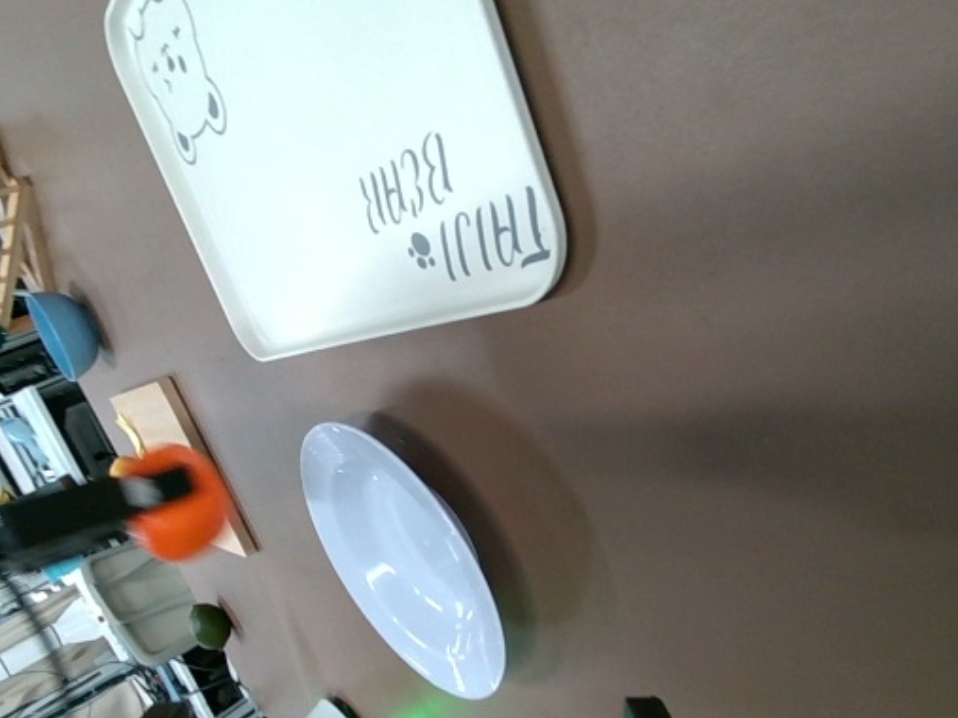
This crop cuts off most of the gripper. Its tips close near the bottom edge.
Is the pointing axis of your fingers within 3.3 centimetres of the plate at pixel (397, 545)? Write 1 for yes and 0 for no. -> 0
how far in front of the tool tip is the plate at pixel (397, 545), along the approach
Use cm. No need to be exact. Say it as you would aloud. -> forty centimetres
